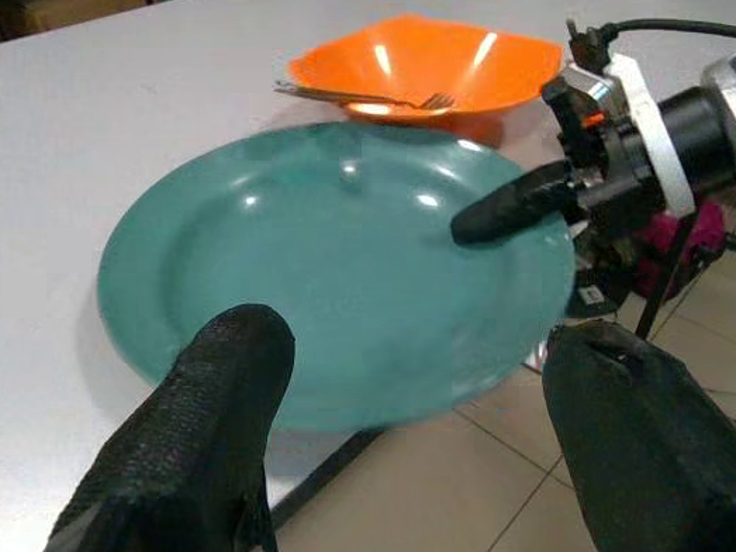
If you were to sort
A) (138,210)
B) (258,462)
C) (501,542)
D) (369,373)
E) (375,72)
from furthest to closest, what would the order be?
1. (501,542)
2. (375,72)
3. (138,210)
4. (369,373)
5. (258,462)

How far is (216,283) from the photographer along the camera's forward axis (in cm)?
29.9

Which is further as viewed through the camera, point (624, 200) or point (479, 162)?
point (479, 162)

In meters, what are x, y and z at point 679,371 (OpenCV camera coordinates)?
(0.041, 0.013, 0.075)

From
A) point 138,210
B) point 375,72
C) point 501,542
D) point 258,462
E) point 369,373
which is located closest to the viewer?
point 258,462

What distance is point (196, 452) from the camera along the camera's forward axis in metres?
0.061

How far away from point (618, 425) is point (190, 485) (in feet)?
0.175

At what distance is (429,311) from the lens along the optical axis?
0.928 ft

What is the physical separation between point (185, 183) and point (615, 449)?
0.322 meters

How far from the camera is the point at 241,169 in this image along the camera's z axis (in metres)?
0.368

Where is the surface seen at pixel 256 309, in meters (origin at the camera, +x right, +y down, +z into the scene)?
(-0.019, 0.006, 0.098)

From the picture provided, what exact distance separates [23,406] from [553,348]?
248mm

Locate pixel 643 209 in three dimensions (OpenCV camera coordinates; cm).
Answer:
(13.2, -3.2, 27.4)

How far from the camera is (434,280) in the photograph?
30.0cm

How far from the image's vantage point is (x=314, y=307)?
0.287m

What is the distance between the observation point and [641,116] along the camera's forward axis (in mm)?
266

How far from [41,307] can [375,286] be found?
0.178 metres

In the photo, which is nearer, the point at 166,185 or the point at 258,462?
the point at 258,462

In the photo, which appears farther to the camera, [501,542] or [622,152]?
[501,542]

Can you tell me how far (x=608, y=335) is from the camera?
86mm

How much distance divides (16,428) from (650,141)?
1.019 ft

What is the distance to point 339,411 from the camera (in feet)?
0.733

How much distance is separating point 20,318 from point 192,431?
0.285 meters
